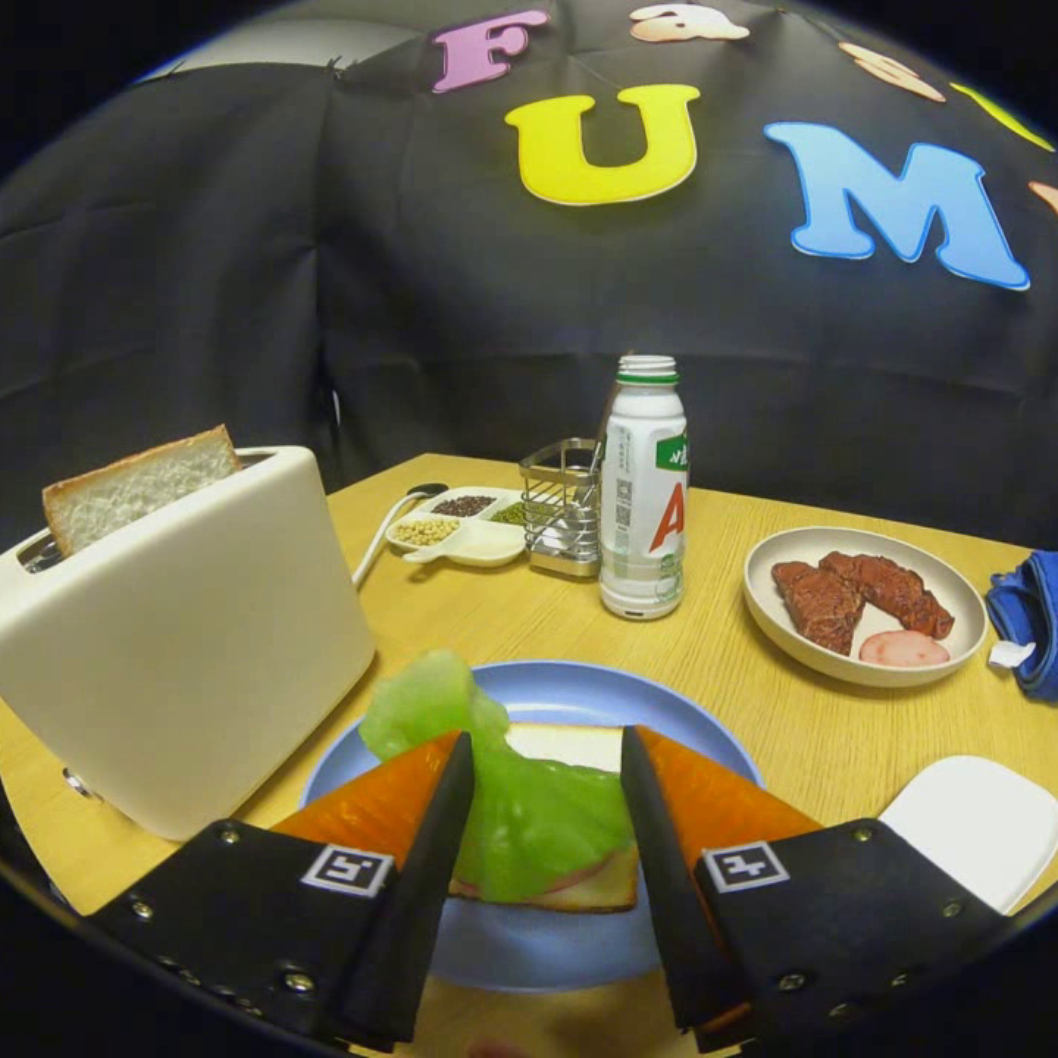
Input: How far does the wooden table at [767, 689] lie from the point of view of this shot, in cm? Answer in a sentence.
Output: Seen from the camera, the wooden table at [767, 689] lies at a depth of 27.7 cm.
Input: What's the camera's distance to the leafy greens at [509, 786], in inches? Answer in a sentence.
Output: Seen from the camera, the leafy greens at [509, 786] lies at a depth of 4.8 in.
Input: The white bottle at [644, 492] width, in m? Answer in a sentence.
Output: Edge to edge, the white bottle at [644, 492] spans 0.060 m.
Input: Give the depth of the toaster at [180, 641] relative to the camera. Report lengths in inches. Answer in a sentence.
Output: The z-distance from the camera to the toaster at [180, 641] is 6.2 in.
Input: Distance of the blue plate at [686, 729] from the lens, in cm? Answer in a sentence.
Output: The distance between the lens and the blue plate at [686, 729] is 22.2 cm.
